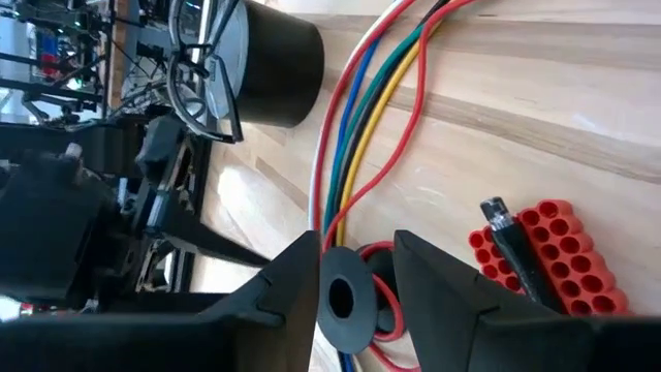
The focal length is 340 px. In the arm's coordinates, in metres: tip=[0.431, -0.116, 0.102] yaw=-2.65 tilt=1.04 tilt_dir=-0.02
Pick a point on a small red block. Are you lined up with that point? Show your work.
Small red block: at (546, 257)
Where the gripper would land if lowered vertically: (492, 231)
Gap right in the image ≈ 0.017 m
Gap up in the image ≈ -0.010 m
Image right, in the arm's axes = (cos(yaw), sin(yaw)) = (cos(-2.65), sin(-2.65)) = (-0.882, -0.472)
Image up, in the arm's axes = (-sin(yaw), cos(yaw)) = (0.472, -0.882)
Move = gap right × image right + gap up × image up = 0.017 × (-0.882, -0.472) + (-0.010) × (0.472, -0.882) = (-0.020, 0.001) m
New position = tip + move = (0.431, -0.116) + (-0.020, 0.001) = (0.411, -0.115) m
Distance to move = √((-0.020)² + 0.001²) = 0.02002 m
Lined up (within 0.02 m)? 0.02002 ≥ 0.02, so no
